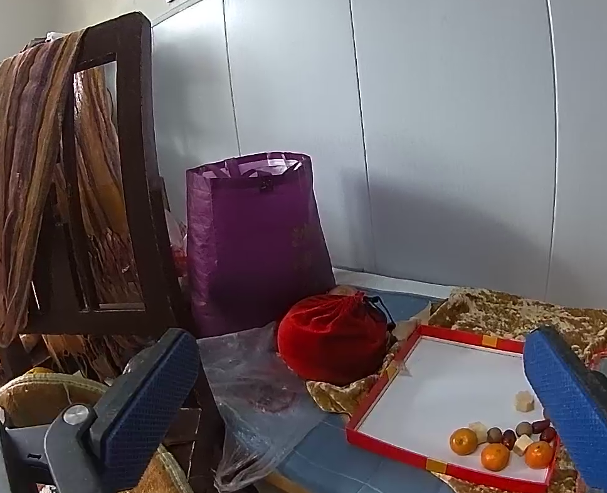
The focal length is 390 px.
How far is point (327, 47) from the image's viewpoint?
2.426 feet

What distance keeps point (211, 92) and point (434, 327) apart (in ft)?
2.762

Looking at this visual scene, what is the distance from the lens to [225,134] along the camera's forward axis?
102.7 cm

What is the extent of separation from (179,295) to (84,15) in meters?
1.774

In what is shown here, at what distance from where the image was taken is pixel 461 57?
582 mm

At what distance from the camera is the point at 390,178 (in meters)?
0.768

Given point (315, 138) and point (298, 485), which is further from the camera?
point (315, 138)

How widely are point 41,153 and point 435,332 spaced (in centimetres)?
65.0

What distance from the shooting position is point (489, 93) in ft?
1.895

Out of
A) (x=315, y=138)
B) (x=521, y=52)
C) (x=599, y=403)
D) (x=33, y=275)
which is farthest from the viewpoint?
(x=315, y=138)

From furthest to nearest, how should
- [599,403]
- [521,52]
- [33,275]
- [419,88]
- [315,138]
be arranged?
[315,138] > [419,88] > [521,52] > [33,275] > [599,403]

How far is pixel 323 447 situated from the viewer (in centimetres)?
45.7

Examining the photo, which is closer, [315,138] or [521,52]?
[521,52]

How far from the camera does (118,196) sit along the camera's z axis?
0.470m

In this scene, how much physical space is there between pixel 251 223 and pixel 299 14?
50.7cm

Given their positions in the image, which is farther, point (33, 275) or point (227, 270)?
point (227, 270)

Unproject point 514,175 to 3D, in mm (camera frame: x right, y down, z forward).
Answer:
(373, -125, 605)

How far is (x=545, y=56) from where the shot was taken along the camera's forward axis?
1.600ft

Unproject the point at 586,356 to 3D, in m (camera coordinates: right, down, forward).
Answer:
(0.441, 0.189, 0.476)

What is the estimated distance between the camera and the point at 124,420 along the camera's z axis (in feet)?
0.247

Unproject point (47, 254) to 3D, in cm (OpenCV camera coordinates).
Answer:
(-34.1, 1.7, 42.9)

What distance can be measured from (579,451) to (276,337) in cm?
59.4

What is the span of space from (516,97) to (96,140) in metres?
0.658
